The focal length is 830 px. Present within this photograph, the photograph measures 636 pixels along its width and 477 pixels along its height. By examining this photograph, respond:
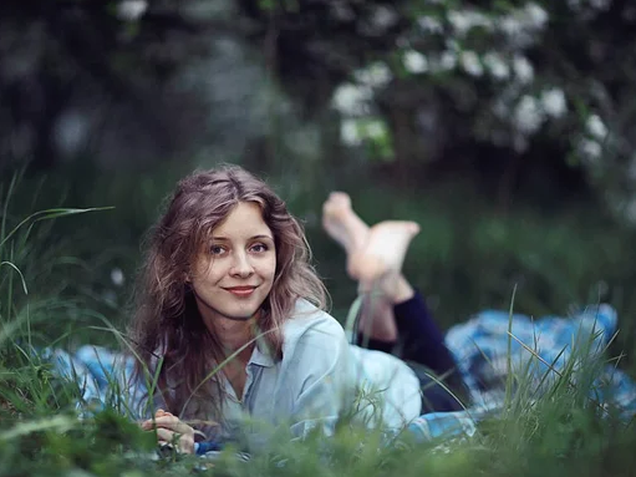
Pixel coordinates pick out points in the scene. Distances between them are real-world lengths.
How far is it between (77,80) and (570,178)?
11.3 feet

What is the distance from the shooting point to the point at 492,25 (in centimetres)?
299

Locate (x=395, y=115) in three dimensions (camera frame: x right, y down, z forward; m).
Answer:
(0.37, -0.60, 4.01)

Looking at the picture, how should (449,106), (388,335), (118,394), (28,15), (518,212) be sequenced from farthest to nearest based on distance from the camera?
1. (518,212)
2. (449,106)
3. (28,15)
4. (388,335)
5. (118,394)

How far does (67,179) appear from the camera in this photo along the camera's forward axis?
3.33 metres

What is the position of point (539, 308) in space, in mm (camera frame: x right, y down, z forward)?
(837, 263, 3140)

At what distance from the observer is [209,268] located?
1718 millimetres

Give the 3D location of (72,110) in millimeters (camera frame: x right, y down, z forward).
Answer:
(-1648, -862, 5512)

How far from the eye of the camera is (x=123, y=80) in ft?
14.0

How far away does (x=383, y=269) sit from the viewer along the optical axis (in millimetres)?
2408

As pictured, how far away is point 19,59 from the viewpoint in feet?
15.4

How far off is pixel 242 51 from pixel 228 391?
396cm

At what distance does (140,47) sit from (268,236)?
209 centimetres

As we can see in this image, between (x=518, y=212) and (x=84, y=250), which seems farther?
(x=518, y=212)

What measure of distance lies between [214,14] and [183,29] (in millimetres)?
646

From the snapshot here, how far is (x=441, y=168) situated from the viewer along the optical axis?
6332 millimetres

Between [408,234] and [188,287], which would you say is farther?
[408,234]

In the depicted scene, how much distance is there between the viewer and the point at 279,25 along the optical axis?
3.36 meters

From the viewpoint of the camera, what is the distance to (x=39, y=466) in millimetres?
1200

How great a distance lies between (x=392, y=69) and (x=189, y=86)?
15.0 ft

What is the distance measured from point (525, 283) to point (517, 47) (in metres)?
0.98

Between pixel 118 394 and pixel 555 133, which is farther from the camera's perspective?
pixel 555 133

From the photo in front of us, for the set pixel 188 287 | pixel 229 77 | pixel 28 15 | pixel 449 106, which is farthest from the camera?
pixel 229 77
